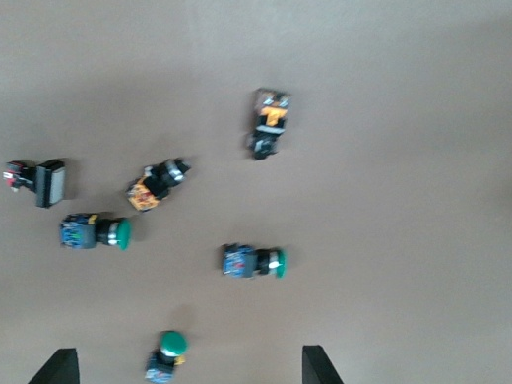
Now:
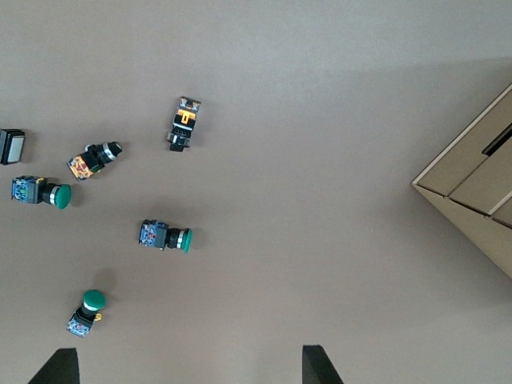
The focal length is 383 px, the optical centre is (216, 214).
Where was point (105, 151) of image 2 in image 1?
[171, 172]
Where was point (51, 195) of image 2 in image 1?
[110, 235]
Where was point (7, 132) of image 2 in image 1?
[45, 168]
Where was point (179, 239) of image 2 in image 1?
[271, 264]
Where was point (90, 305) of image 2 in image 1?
[169, 351]
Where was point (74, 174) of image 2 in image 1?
[134, 206]
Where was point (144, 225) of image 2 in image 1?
[228, 254]
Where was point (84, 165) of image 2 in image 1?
[148, 194]
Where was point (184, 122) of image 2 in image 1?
[271, 124]
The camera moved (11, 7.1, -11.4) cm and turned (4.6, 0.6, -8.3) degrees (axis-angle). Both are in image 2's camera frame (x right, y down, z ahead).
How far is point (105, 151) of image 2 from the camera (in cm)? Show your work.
Match in image 1: (171, 172)
Lens distortion: small
With the camera's turn undone = (171, 172) rotated by (-4.6, -0.6, 8.3) degrees = (172, 196)
Shift in x = 172 - 105 = 67 px
Pixels from centre = 172 - 216 = -44 px
Depth = (focal length * move right - pixels from centre * move ahead) / shift = (383 * 11 - (-44) * (-11.4)) / 67 = (4213 - 501.6) / 67 = 3711.4 / 67 = 55.4 cm
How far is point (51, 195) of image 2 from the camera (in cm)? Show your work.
Match in image 1: (110, 235)
Lens distortion: small
With the camera's turn undone = (110, 235) rotated by (-4.6, -0.6, 8.3) degrees = (101, 250)
Shift in y = 250 - 195 = 55 px
Pixels from centre = 250 - 214 = 36 px
Depth = (focal length * move down - pixels from centre * move ahead) / shift = (383 * 7.1 - 36 * (-11.4)) / 55 = (2719.3 - (-410.4)) / 55 = 3129.7 / 55 = 56.9 cm
